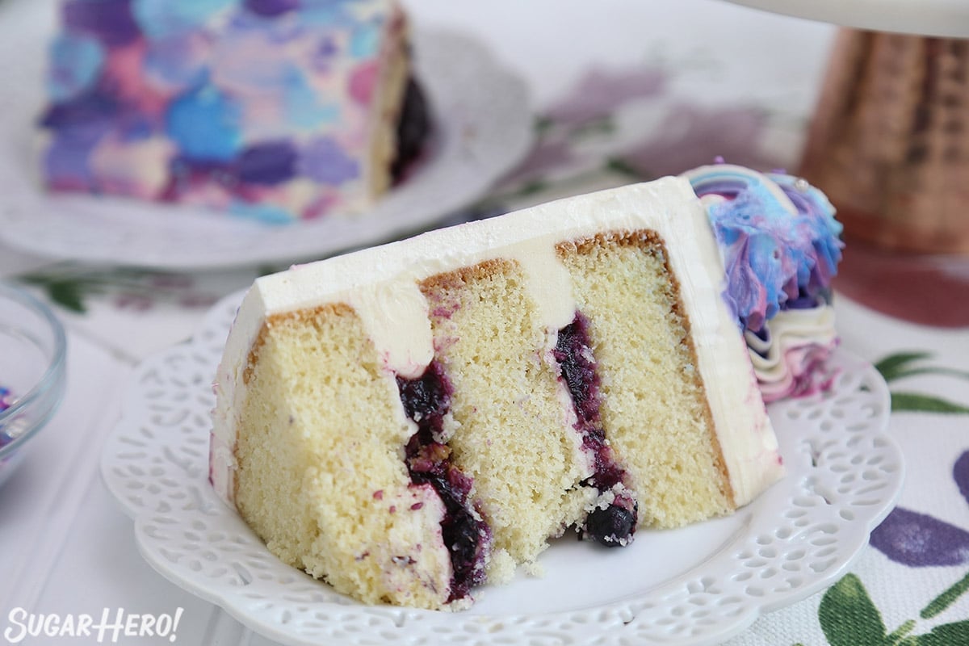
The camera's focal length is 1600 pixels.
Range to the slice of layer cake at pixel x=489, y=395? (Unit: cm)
30.0

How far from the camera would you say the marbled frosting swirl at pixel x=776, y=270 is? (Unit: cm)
32.4

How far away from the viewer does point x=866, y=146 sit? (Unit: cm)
40.9

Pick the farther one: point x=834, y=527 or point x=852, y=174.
point x=852, y=174

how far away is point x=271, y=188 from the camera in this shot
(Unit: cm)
44.0

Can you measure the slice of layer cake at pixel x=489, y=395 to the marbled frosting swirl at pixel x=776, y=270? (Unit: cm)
6.7

